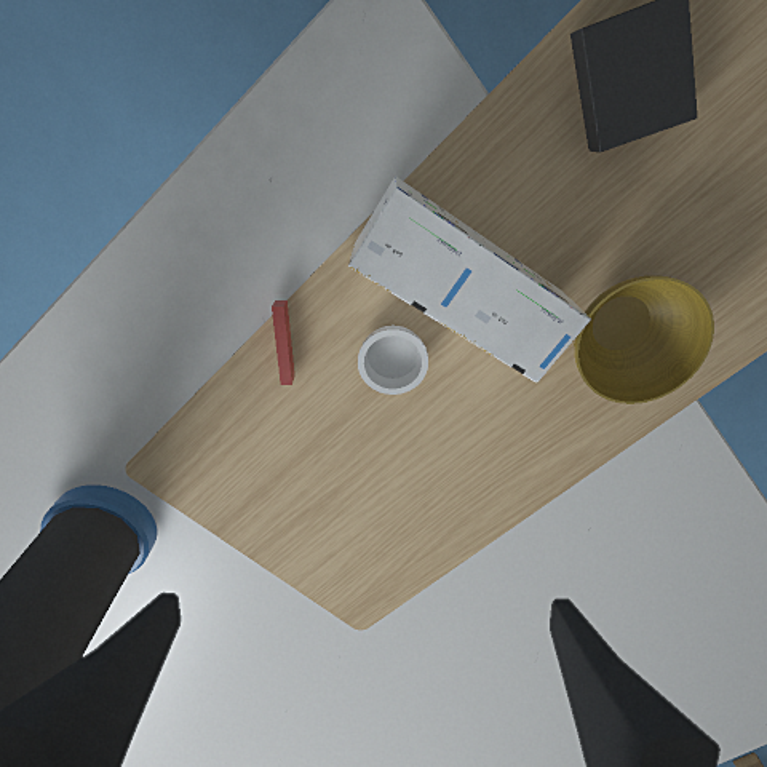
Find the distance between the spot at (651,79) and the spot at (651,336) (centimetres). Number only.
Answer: 17.2
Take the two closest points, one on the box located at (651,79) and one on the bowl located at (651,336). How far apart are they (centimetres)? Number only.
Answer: 8.1
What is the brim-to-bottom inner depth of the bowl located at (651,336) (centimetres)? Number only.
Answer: 4.0
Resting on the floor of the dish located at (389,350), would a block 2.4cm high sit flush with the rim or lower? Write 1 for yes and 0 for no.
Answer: 0
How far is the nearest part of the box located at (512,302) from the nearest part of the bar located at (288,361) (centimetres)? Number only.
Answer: 6.3
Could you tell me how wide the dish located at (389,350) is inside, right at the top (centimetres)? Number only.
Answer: 4.3
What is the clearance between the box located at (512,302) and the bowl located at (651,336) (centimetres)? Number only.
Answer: 0.7
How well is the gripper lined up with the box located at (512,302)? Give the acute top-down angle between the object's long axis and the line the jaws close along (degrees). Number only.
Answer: 32
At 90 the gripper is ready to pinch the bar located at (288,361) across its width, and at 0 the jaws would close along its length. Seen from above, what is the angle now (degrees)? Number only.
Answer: 89
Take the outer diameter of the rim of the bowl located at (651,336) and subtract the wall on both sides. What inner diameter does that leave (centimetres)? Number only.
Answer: 8.9
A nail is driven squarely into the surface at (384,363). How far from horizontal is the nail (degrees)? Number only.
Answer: 90
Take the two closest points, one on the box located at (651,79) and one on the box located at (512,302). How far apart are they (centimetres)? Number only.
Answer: 8.0
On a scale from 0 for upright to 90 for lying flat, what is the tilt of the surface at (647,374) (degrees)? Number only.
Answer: 30
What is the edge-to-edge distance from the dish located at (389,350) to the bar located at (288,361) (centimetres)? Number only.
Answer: 5.0
